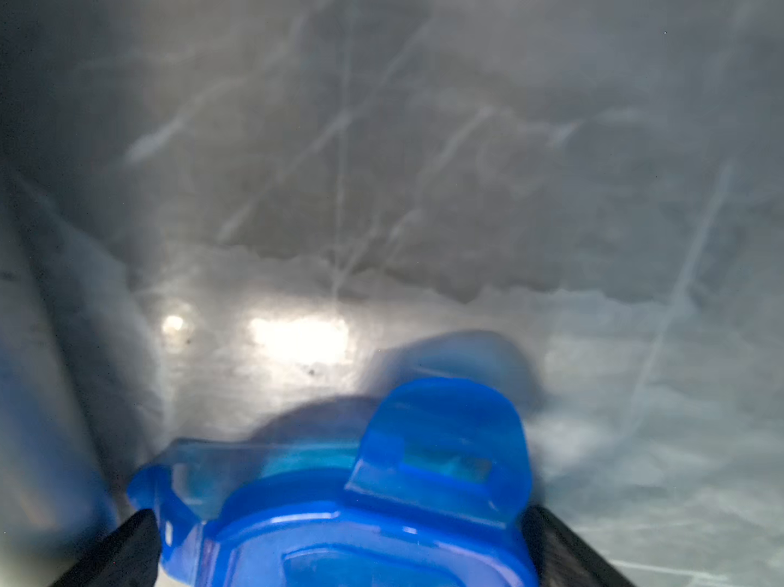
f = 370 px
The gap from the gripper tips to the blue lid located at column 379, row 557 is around 12 millimeters.
